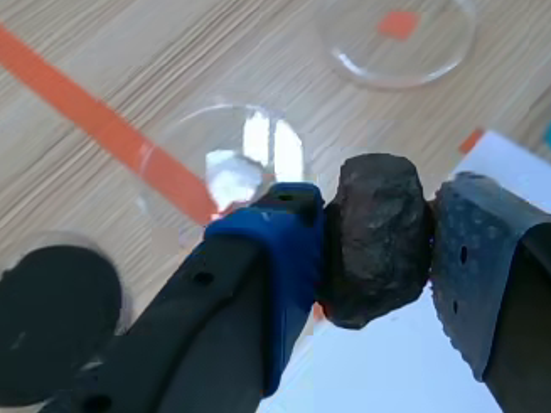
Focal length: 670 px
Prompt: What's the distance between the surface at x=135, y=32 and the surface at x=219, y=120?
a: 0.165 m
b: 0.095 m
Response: b

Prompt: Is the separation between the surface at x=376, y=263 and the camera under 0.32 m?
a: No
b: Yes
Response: b

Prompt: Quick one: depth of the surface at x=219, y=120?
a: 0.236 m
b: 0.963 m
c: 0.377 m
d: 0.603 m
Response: c

